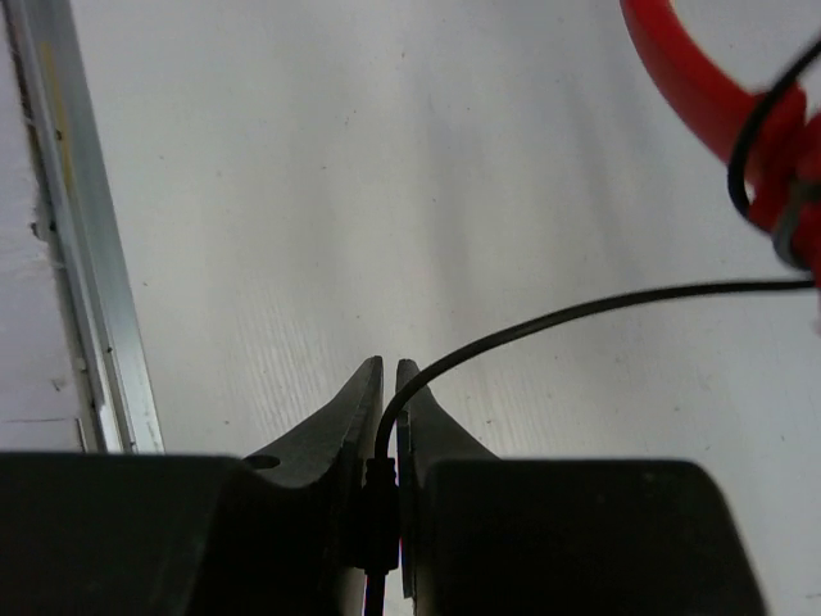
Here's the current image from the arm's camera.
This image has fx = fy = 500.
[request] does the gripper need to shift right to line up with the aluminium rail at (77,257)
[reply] no
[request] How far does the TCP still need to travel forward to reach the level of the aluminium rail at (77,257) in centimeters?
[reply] 14.3 cm
